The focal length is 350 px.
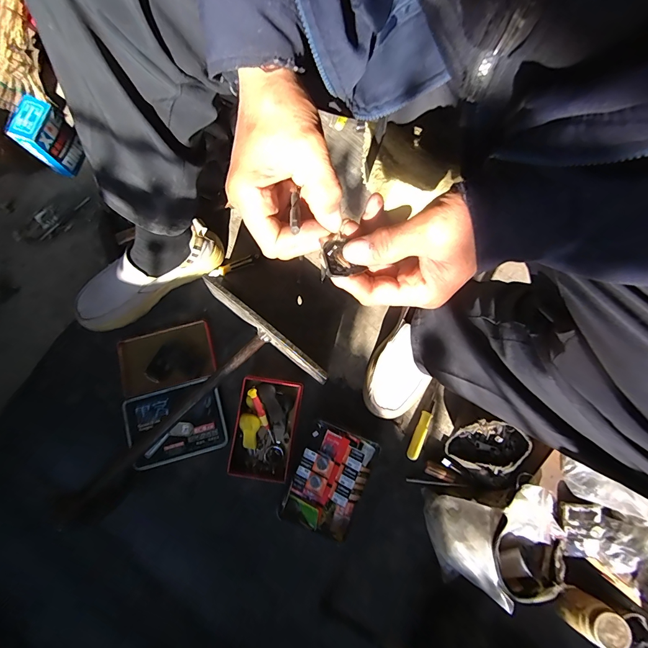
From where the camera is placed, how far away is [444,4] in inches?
8.59

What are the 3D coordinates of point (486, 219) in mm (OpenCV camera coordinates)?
(100, -64, 215)

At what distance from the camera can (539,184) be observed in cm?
21.4

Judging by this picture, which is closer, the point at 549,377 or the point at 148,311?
the point at 549,377

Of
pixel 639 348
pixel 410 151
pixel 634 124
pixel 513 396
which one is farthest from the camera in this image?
pixel 410 151

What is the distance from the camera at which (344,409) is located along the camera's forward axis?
0.586m

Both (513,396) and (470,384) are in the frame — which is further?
(470,384)

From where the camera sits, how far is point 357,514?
55.9 centimetres

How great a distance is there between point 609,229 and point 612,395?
109mm

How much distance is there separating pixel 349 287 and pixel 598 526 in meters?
0.517

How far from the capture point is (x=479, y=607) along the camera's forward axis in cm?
52.3

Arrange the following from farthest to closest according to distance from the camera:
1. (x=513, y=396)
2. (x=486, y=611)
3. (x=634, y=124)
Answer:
(x=486, y=611) → (x=513, y=396) → (x=634, y=124)

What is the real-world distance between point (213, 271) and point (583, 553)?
0.707m

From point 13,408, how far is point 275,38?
69.6 centimetres

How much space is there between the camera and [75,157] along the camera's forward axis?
2.179 feet

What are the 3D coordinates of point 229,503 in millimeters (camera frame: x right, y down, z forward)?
(-157, 298, 580)

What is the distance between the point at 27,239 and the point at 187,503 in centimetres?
56.5

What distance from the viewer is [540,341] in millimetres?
297

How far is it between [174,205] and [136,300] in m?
0.192

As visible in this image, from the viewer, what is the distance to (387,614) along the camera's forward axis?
51.8 centimetres

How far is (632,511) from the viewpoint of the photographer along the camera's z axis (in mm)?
445

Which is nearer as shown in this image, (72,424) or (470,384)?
(470,384)

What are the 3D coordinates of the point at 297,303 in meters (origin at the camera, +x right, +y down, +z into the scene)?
(-0.049, -0.036, 0.633)
